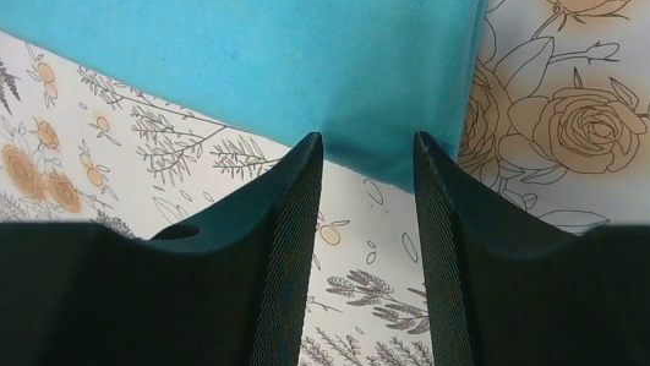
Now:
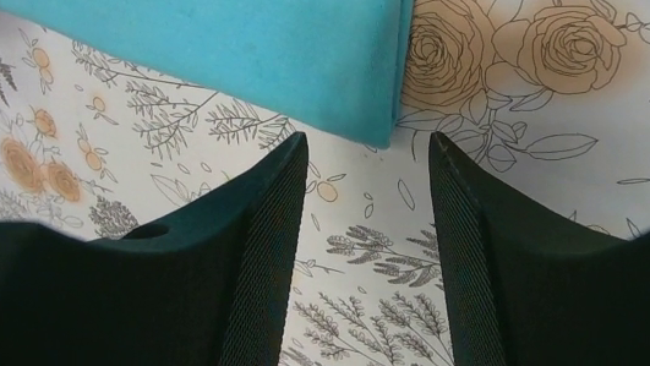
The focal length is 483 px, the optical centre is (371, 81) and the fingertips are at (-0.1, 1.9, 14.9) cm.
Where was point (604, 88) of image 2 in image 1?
[619, 172]
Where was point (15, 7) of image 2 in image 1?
[27, 35]
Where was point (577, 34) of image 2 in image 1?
[596, 117]
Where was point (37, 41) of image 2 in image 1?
[42, 56]
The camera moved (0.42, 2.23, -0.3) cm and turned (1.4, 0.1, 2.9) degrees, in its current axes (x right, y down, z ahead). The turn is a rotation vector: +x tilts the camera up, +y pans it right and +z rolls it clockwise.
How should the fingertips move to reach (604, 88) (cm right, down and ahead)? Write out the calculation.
In image 1: (619, 172)
Lens distortion: small
With the camera's turn undone = (619, 172) rotated by (-1.4, -0.1, -2.9) degrees = (624, 171)
Parallax in y = 171 - 88 = 83 px
Pixels from centre = 171 - 81 = 90 px
Depth = (focal length * move down - pixels from centre * move ahead) / parallax = (483 * 2.23 - 90 * (-0.3)) / 83 = (1077.09 - (-27)) / 83 = 1104.09 / 83 = 13.3 cm
Right of the camera = (x - centre x) * depth / focal length = (604 - 371) * 13.3 / 483 = 6.4 cm
Down from the camera = (y - centre y) * depth / focal length = (88 - 81) * 13.3 / 483 = 0.2 cm
Offset = (right, down, depth) - fingertips = (6.4, 0.2, 13.3) - (-0.1, 1.9, 14.9) = (6.5, -1.7, -1.6) cm
Between the fingers? no
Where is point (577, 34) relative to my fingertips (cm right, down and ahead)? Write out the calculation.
In image 1: (596, 117)
Lens distortion: small
With the camera's turn undone = (596, 117) rotated by (-1.4, -0.1, -2.9) degrees = (597, 117)
Parallax in y = 117 - 34 = 83 px
Pixels from centre = 117 - 81 = 36 px
Depth = (focal length * move down - pixels from centre * move ahead) / parallax = (483 * 2.23 - 36 * (-0.3)) / 83 = (1077.09 - (-10.8)) / 83 = 1087.89 / 83 = 13.1 cm
Right of the camera = (x - centre x) * depth / focal length = (577 - 371) * 13.1 / 483 = 5.6 cm
Down from the camera = (y - centre y) * depth / focal length = (34 - 81) * 13.1 / 483 = -1.3 cm
Offset = (right, down, depth) - fingertips = (5.6, -1.3, 13.1) - (-0.1, 1.9, 14.9) = (5.7, -3.2, -1.8) cm
Between the fingers? no
